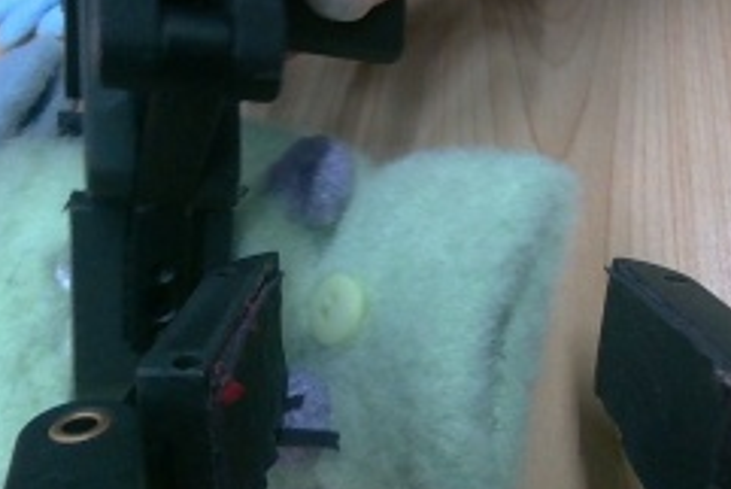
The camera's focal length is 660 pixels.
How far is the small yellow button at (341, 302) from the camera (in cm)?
9.4
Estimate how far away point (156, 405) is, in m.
0.065
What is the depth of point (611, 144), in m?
0.139
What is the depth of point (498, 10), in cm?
17.2
